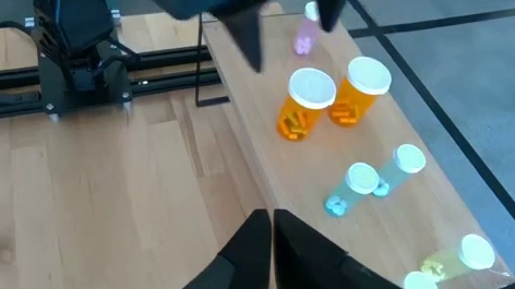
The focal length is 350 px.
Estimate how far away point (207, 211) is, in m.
0.484
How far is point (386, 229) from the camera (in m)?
0.340
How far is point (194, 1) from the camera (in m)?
0.164
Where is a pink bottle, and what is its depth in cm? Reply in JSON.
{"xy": [308, 33], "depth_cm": 43.1}
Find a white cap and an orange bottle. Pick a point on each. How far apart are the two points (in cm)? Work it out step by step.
White cap: at (311, 84), depth ≈ 33.9 cm
Orange bottle: at (367, 82), depth ≈ 35.1 cm
Difference in the image plane ≈ 5.9 cm
Depth difference = 35.1 − 33.9 = 1.2 cm
Straight-line distance = √(difference in the image plane² + depth difference²) = √(5.9² + 1.2²) = 6.0 cm
